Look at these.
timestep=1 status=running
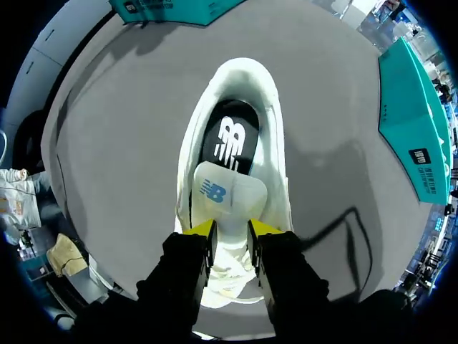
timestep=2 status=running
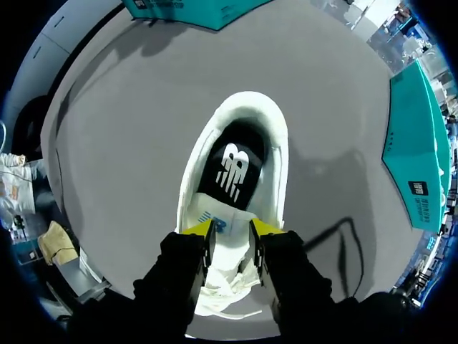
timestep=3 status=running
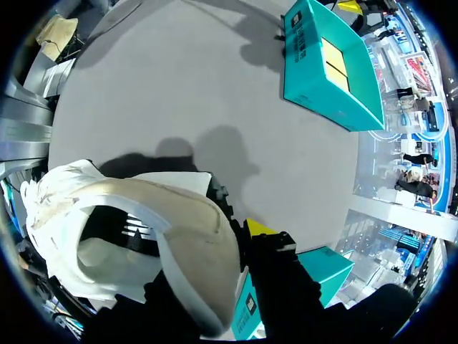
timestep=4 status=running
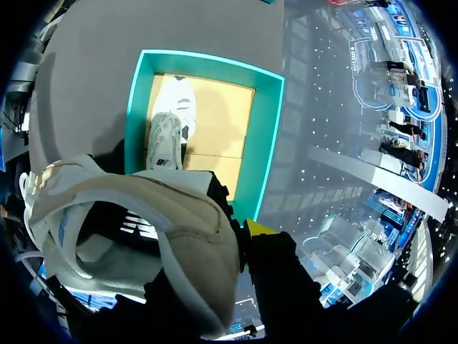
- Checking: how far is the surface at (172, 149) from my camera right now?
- 284 mm
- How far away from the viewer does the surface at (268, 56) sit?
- 388 mm
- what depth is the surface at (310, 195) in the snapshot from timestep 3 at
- 357 mm
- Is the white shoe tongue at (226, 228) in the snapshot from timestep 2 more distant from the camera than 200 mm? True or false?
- false
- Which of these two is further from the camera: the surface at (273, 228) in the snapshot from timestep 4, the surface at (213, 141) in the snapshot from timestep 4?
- the surface at (273, 228) in the snapshot from timestep 4
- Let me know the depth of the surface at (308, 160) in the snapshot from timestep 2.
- 197 mm
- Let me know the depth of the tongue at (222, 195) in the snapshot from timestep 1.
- 113 mm
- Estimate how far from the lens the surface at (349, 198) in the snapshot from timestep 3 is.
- 410 mm
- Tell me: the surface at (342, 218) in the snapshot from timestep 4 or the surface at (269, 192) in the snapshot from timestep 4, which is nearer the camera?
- the surface at (269, 192) in the snapshot from timestep 4
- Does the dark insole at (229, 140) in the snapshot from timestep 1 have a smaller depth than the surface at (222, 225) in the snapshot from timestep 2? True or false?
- false
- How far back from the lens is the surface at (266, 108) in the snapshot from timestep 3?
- 312 mm
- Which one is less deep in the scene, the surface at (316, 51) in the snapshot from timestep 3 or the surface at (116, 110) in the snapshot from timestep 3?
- the surface at (316, 51) in the snapshot from timestep 3
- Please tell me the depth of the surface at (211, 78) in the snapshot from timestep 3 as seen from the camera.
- 278 mm
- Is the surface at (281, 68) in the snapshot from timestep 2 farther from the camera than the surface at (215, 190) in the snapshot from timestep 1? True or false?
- true
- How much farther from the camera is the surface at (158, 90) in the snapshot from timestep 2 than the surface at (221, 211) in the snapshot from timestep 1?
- 96 mm
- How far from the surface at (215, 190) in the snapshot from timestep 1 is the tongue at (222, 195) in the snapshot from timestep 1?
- 7 mm
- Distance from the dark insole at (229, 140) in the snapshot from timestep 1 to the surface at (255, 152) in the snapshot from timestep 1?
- 31 mm
